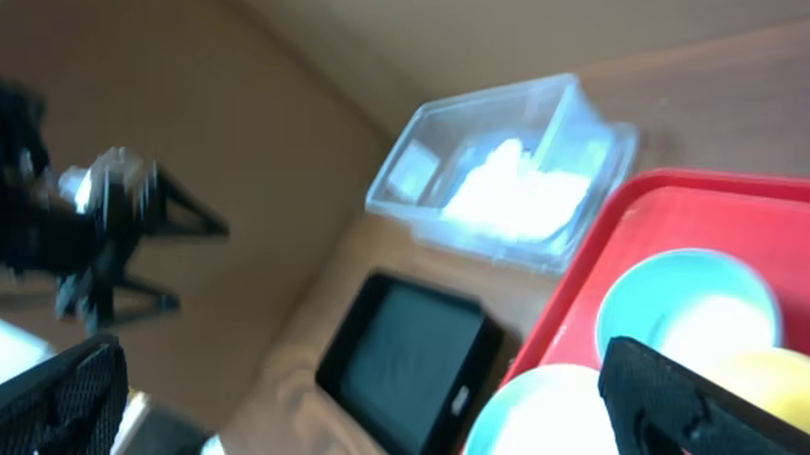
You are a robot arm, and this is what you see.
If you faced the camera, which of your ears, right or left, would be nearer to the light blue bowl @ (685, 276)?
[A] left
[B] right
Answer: A
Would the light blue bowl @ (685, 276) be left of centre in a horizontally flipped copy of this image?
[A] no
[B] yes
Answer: B
